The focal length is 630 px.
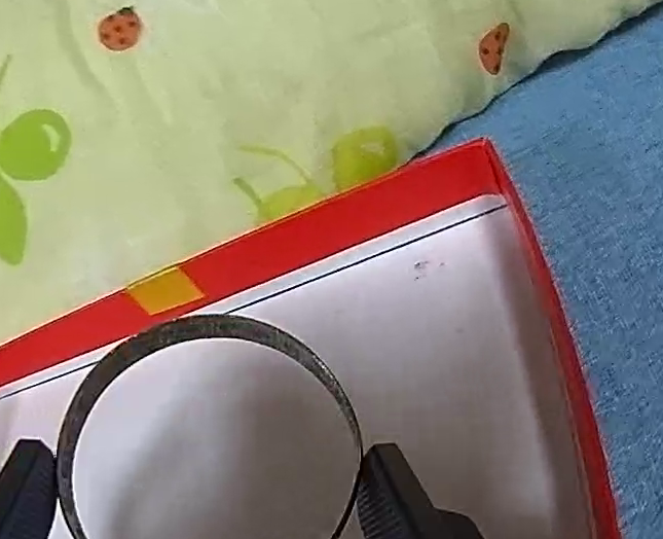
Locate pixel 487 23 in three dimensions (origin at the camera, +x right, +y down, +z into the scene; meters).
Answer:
(0.057, -0.084, 0.204)

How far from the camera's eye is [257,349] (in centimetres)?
13.0

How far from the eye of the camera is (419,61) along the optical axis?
0.689 ft

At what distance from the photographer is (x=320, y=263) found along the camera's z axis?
21.5 centimetres

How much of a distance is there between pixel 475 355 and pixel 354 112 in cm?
9.6

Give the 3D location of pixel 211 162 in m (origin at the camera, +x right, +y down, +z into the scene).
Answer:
(-0.045, -0.041, 0.235)

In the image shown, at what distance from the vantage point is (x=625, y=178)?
19.2cm

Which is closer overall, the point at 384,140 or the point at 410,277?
the point at 410,277

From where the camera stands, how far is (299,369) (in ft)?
0.42

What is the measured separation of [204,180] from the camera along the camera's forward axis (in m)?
0.24

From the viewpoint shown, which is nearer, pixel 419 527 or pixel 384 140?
pixel 419 527

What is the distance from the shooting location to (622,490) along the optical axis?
0.464ft

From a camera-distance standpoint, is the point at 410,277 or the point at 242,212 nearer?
the point at 410,277

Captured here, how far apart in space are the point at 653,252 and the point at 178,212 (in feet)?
0.57

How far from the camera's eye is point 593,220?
0.19 m

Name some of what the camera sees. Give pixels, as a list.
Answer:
- dark metal bangle (205,333)

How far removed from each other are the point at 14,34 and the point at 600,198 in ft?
0.84

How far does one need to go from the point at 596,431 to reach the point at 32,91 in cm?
24.8
